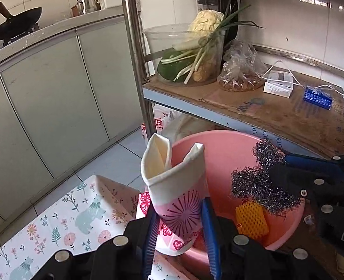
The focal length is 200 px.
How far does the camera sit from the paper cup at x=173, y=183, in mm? 99 mm
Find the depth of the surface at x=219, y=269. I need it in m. 0.064 m
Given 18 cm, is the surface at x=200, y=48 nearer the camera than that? no
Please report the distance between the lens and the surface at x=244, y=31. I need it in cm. 63.0 cm
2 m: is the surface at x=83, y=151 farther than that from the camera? no
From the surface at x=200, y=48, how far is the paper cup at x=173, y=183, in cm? 41.6 cm
